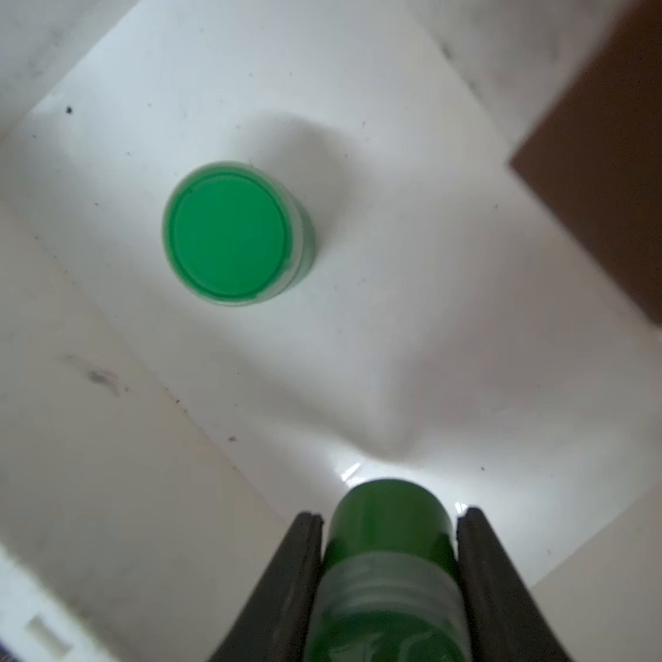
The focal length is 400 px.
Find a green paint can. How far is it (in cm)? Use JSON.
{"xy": [387, 614], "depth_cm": 6.0}
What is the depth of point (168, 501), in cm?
11.0
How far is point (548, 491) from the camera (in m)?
0.15
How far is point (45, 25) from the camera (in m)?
0.11
